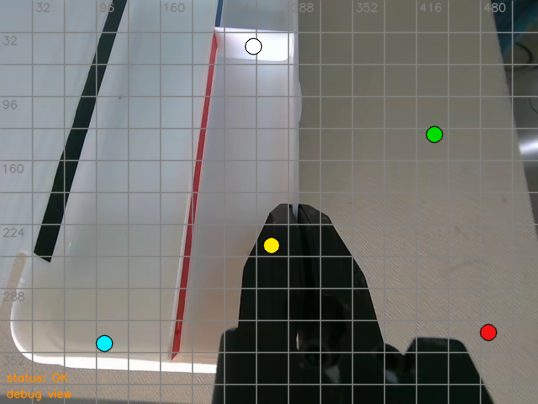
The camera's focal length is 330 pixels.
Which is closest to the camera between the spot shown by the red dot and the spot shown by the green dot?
the spot shown by the red dot

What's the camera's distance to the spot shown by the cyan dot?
11.5 centimetres

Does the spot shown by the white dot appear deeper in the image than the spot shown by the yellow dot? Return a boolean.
true

